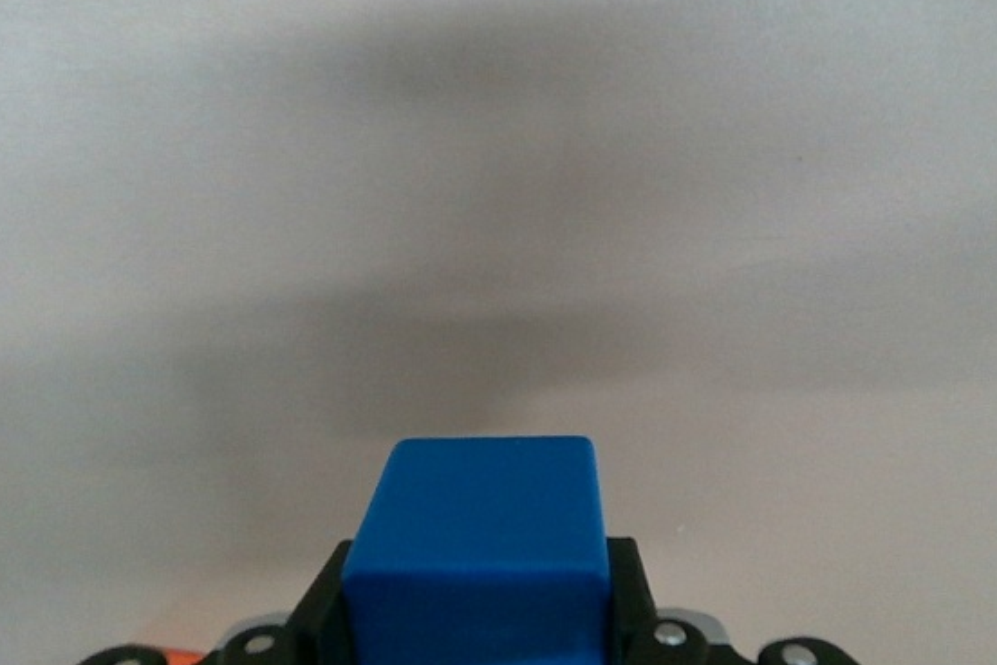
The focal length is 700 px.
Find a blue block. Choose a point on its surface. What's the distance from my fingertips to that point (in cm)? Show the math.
Where the fingertips would meet: at (485, 570), depth ≈ 16.4 cm
Blue block: at (472, 575), depth ≈ 12.8 cm
Forward = object depth - fingertip depth = 12.8 - 16.4 = -3.6 cm
Right of the fingertips ≈ 0.0 cm
Down from the fingertips ≈ -1.2 cm
Total distance = √(forward² + right² + down²) = √((-3.6)² + 0.0² + (-1.2)²) = 3.8 cm
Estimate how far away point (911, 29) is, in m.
0.220
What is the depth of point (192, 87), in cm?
25.3
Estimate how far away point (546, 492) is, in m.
0.150
